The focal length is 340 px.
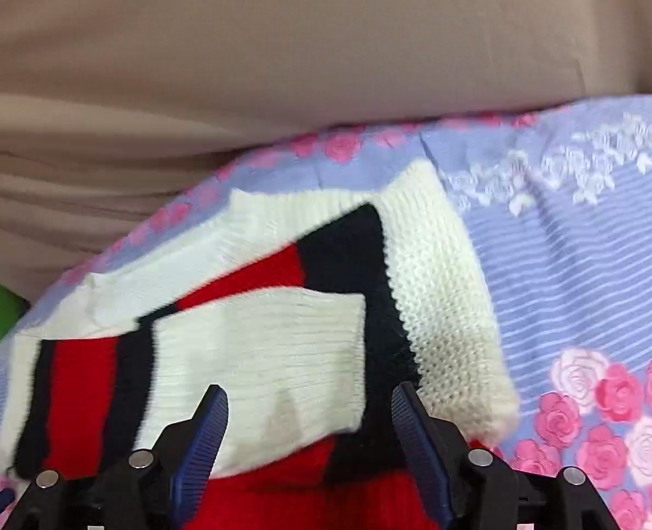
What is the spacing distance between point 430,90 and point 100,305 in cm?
36.7

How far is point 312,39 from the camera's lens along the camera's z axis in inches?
8.61

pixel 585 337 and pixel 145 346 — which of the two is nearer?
pixel 585 337

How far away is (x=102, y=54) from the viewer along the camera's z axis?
186 mm

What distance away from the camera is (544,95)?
0.838 feet

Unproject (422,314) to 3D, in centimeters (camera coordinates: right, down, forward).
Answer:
(4.9, 2.4, 16.5)

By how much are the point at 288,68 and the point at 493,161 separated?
17.3 cm

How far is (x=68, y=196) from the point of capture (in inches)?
13.09

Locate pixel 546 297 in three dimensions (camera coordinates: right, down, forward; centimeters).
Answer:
(12.2, 1.4, 15.9)

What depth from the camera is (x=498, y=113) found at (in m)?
0.277

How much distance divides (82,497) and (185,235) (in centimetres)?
24.6

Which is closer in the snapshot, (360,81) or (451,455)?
(451,455)

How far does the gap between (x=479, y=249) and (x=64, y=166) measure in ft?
1.381

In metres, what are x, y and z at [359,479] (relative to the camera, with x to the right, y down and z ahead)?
(0.016, 0.095, 0.130)

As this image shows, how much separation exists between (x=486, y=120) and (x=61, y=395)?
45.1 centimetres

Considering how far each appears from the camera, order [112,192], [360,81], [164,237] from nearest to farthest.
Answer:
[360,81], [164,237], [112,192]

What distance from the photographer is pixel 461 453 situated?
2.94 inches

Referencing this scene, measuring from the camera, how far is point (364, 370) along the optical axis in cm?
16.0

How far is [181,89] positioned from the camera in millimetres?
238

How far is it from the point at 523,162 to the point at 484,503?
233 millimetres

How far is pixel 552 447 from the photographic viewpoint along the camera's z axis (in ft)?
0.380

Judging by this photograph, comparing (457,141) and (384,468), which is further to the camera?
(457,141)

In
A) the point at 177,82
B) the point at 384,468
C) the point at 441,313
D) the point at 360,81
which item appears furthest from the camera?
the point at 360,81
